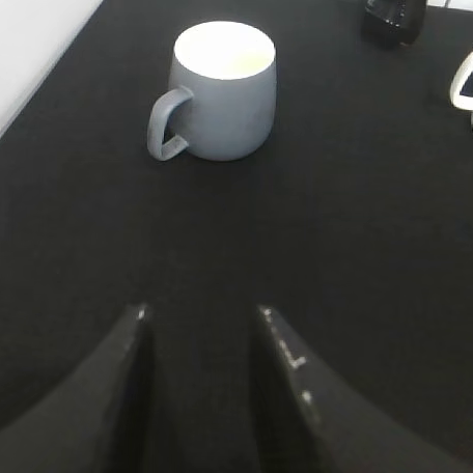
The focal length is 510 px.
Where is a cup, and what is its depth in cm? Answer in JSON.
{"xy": [218, 104], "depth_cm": 37.1}
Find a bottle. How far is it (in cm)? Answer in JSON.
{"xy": [395, 6], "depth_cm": 51.9}
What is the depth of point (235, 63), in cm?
39.2
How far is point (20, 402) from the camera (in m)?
0.272
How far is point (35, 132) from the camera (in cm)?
42.4
